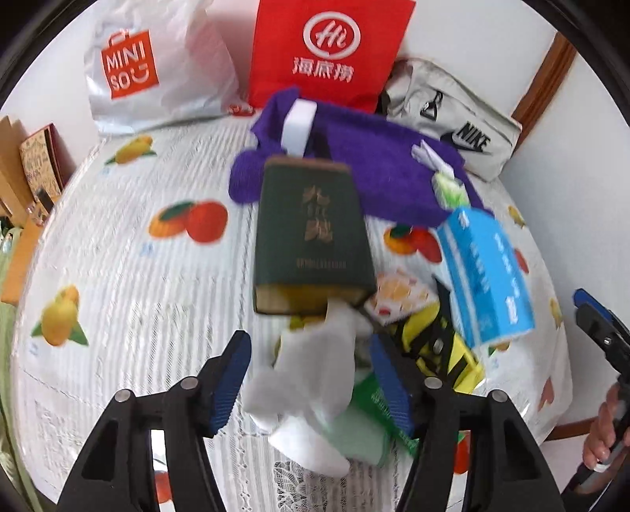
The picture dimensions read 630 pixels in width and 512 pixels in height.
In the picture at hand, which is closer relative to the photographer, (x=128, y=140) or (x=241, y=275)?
(x=241, y=275)

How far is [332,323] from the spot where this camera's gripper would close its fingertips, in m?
0.023

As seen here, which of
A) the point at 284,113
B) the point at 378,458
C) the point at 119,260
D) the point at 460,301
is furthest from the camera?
the point at 284,113

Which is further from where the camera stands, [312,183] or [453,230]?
[453,230]

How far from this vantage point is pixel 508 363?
0.702 feet

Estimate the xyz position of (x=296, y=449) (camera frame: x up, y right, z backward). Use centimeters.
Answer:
(-11.8, -1.0, -13.2)

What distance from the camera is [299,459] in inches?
5.10

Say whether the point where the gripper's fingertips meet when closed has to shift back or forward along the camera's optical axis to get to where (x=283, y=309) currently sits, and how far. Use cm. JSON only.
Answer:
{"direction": "forward", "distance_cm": 4.7}

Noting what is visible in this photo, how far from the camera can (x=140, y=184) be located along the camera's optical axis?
22.0 centimetres

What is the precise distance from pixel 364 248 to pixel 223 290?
0.116 meters

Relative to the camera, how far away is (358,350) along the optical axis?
18.9 cm

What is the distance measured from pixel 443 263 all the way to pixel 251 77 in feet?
1.301

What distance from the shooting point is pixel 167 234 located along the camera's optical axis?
201 mm

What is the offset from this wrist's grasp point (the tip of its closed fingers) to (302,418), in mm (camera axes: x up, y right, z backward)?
(-58, -5, -4)

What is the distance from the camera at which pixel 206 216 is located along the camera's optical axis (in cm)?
21.8

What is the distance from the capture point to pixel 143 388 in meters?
0.137

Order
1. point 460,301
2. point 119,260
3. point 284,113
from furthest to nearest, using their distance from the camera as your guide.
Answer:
point 284,113
point 460,301
point 119,260

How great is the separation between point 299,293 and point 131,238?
0.182 m

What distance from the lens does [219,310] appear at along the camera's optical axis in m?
0.181

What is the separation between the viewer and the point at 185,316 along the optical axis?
0.173 m

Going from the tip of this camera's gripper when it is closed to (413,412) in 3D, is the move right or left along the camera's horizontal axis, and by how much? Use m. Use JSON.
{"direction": "right", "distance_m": 0.033}

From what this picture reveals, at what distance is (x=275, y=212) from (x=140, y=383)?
166mm

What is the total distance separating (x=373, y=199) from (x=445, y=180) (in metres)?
0.163

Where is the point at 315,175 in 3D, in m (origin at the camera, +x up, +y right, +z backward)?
(0.078, 0.004, -0.183)

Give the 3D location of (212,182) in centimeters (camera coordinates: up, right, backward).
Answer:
(10.1, -11.0, -24.0)

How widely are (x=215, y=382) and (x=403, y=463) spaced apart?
0.600 feet
